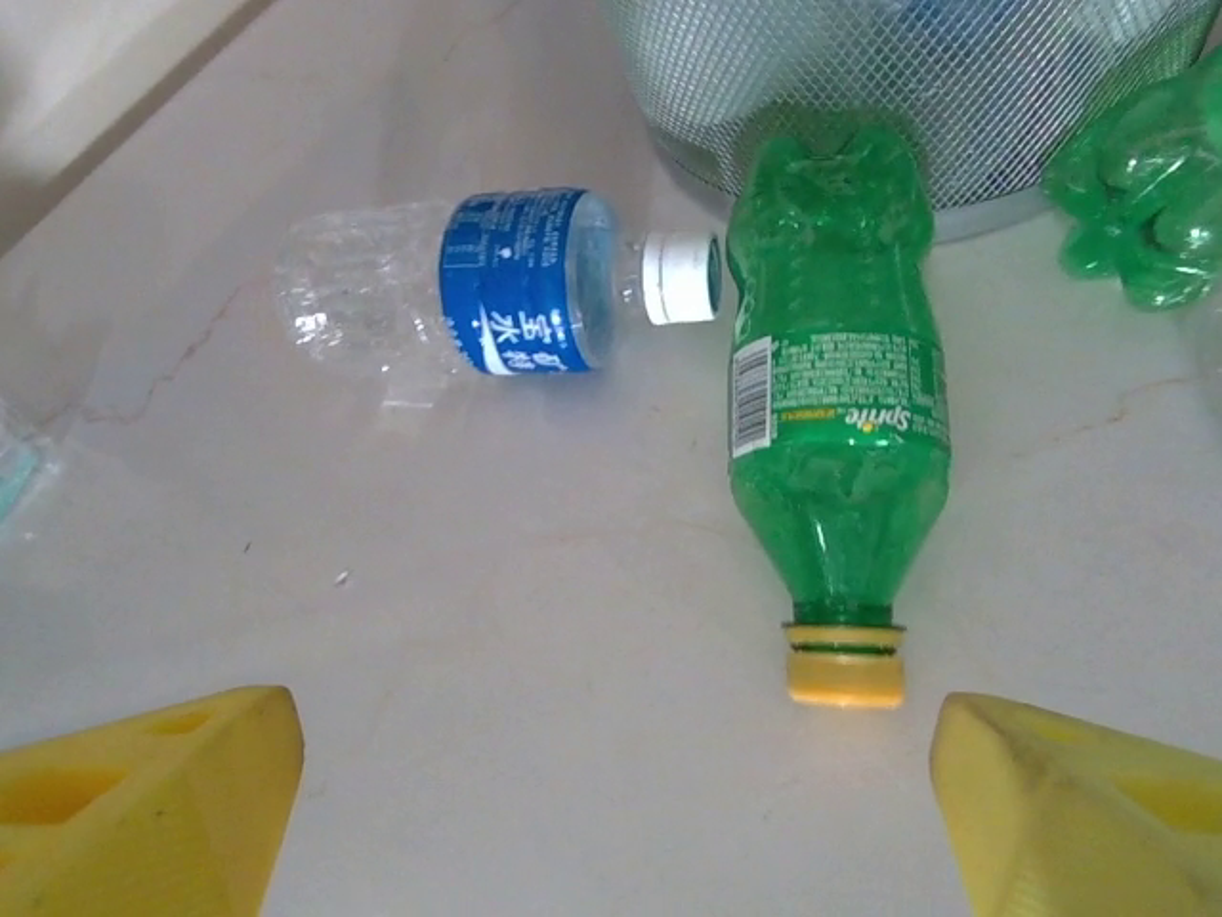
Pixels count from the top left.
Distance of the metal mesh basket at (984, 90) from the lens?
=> Seen from the camera, the metal mesh basket at (984, 90) lies at a depth of 0.212 m.
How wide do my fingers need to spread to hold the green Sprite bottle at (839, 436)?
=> The estimated width of the green Sprite bottle at (839, 436) is 0.055 m.
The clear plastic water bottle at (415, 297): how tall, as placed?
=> In this pose, the height of the clear plastic water bottle at (415, 297) is 0.063 m.
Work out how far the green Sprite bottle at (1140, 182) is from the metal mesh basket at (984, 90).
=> As the crow flies, the green Sprite bottle at (1140, 182) to the metal mesh basket at (984, 90) is 0.049 m.
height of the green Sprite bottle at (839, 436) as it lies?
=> The green Sprite bottle at (839, 436) stands 0.065 m high.
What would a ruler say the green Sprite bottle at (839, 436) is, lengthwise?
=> At its longest, the green Sprite bottle at (839, 436) measures roughly 0.151 m.
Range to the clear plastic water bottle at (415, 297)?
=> The range from the camera to the clear plastic water bottle at (415, 297) is 0.255 m.
